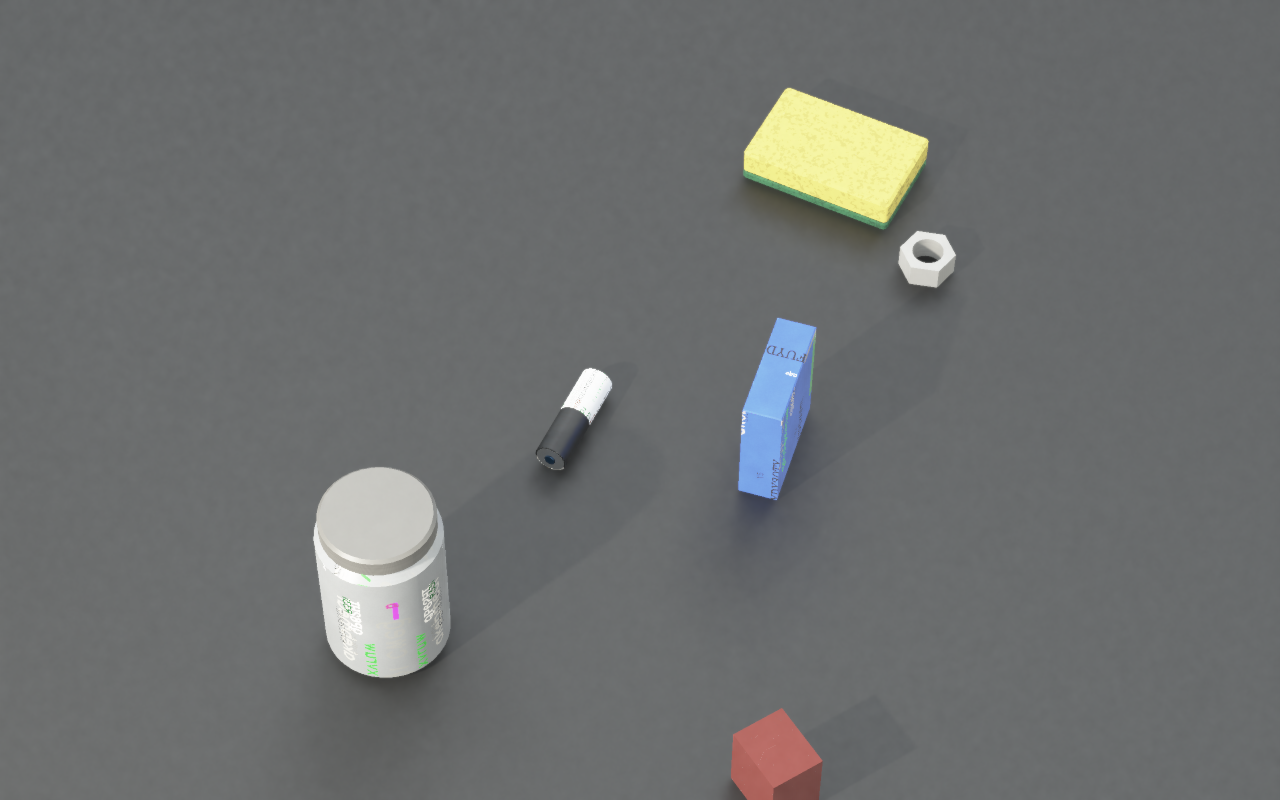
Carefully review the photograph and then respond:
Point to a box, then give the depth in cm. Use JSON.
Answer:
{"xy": [776, 408], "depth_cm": 186.6}

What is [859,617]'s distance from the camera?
187.3 centimetres

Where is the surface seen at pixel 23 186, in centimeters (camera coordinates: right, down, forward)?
(-41.8, -14.5, 208.3)

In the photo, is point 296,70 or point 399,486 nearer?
point 399,486

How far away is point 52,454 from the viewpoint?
6.382ft

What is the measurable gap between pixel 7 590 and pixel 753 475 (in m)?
0.464

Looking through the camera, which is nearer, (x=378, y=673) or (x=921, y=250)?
(x=378, y=673)

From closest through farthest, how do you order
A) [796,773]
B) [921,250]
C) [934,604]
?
[796,773]
[934,604]
[921,250]

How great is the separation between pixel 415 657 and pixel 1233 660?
49.2cm

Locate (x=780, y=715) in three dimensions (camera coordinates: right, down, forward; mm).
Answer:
(81, 182, 1774)

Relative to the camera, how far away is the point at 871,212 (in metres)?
2.056

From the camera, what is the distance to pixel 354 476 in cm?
178.5

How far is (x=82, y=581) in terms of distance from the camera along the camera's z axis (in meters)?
1.886

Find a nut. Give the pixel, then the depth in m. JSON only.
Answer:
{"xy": [927, 248], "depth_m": 2.045}

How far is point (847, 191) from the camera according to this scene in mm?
2053

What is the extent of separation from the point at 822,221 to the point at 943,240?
8.6cm

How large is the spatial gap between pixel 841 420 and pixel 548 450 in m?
0.191

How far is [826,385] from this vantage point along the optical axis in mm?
1983

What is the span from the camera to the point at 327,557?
1.770 metres
